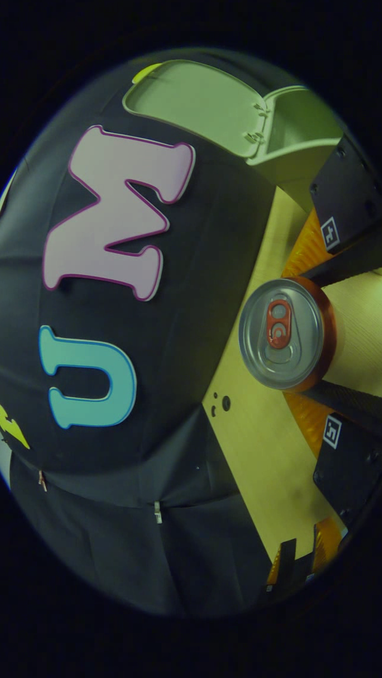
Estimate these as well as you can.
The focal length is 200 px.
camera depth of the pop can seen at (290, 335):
7.8 cm
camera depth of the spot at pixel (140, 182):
25.9 cm
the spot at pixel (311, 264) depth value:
8.4 cm
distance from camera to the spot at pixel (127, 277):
35.3 cm
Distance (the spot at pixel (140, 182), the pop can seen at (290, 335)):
38.3 cm
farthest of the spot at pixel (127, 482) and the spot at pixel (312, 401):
the spot at pixel (127, 482)
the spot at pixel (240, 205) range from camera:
38.9 cm
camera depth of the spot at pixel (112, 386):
43.8 cm
